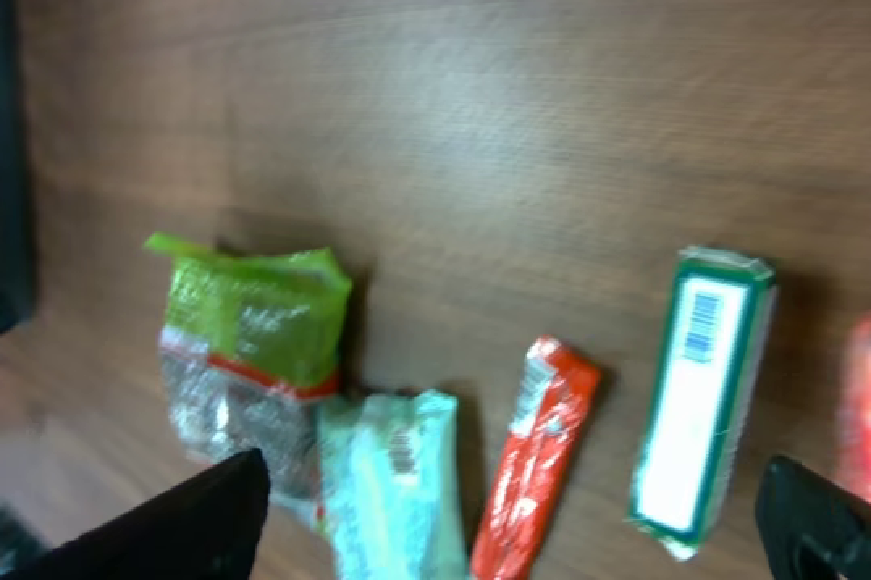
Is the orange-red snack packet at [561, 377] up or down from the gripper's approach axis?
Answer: Down
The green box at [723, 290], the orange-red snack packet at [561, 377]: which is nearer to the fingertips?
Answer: The green box
